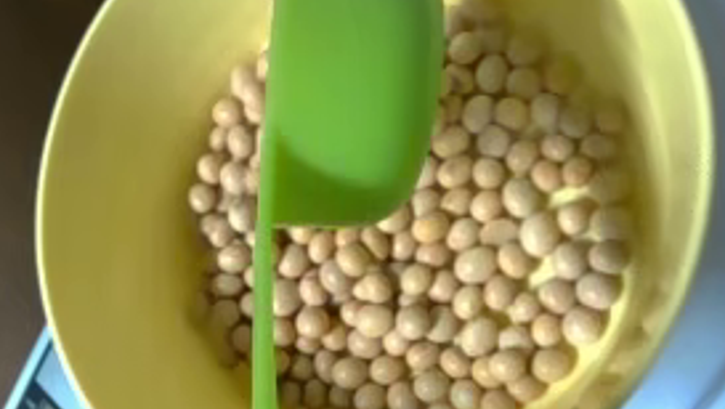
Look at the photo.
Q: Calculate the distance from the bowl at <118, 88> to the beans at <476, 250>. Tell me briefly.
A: Between the bowl at <118, 88> and the beans at <476, 250>, the distance is 79 mm.
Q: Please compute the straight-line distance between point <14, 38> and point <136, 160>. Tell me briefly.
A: The real-world distance between point <14, 38> and point <136, 160> is approximately 153 mm.
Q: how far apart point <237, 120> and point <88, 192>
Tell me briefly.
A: Point <237, 120> and point <88, 192> are 35 mm apart.
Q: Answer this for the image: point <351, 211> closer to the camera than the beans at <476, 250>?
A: Yes
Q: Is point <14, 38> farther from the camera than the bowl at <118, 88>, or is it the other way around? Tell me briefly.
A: Of point <14, 38> and the bowl at <118, 88>, the one sitting further away is point <14, 38>.
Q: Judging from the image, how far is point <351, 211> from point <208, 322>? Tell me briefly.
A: As the crow flies, point <351, 211> to point <208, 322> is 67 mm.
